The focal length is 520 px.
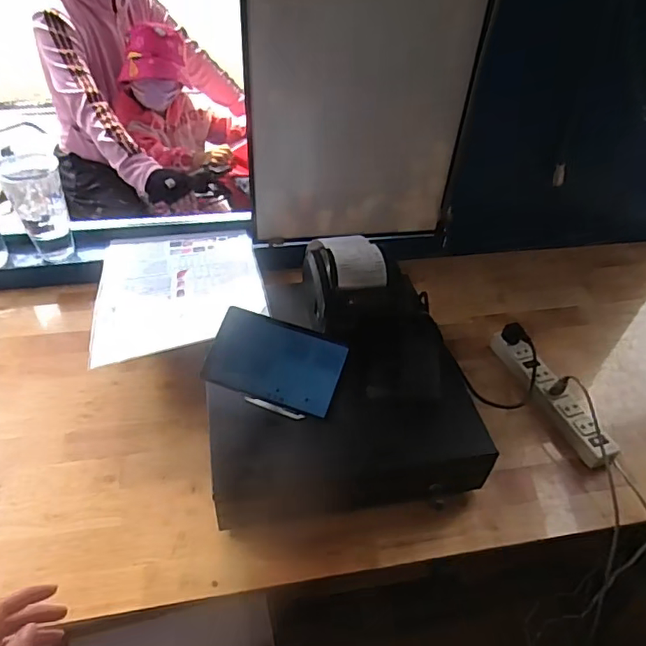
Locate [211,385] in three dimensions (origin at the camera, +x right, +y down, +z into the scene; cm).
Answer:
(-16.1, 9.0, 74.8)

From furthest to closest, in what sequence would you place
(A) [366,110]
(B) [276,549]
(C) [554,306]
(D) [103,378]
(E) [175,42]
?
1. (E) [175,42]
2. (C) [554,306]
3. (A) [366,110]
4. (D) [103,378]
5. (B) [276,549]

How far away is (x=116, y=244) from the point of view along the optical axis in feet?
3.613

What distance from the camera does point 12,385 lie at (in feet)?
2.876

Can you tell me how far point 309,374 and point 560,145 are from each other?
76.8cm

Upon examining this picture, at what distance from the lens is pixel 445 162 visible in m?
1.070

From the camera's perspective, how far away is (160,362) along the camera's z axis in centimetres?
95.3

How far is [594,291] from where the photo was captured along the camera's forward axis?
123.6cm

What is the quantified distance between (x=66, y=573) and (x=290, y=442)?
33.6 cm

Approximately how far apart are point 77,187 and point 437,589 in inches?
60.27

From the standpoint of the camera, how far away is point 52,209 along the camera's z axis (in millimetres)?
998

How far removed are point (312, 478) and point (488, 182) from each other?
2.535 feet

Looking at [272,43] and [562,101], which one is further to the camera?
[562,101]

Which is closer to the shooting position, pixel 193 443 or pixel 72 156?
pixel 193 443

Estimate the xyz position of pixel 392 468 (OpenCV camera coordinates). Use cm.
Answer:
(10.2, 21.3, 75.2)

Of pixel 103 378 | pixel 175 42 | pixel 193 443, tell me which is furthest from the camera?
pixel 175 42

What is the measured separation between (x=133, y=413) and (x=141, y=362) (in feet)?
0.381

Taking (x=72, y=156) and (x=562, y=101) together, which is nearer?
(x=562, y=101)

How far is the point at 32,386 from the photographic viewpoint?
2.891 feet

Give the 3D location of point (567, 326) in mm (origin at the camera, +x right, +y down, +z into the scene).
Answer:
(509, 8, 1087)

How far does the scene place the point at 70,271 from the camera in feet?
3.558

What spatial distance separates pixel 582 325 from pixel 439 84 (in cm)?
57.0

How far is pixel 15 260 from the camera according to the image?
1.045m
